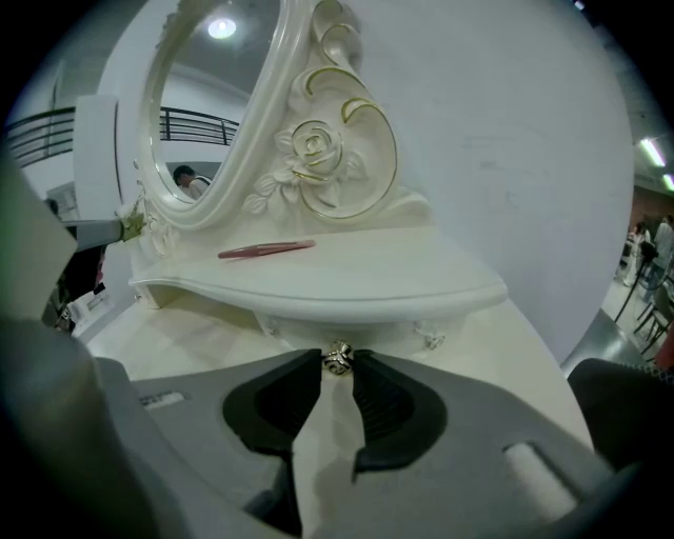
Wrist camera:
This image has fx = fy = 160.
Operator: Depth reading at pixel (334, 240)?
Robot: That's 165mm.
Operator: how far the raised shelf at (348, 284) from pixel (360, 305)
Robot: Somewhere around 18mm.
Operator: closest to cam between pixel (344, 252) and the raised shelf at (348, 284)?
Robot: I'd say the raised shelf at (348, 284).
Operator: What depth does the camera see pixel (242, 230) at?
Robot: 234mm from the camera.
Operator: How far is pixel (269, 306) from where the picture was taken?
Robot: 83mm or so.
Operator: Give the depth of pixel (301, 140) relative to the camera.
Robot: Close to 139mm.
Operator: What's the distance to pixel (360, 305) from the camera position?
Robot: 70mm from the camera.
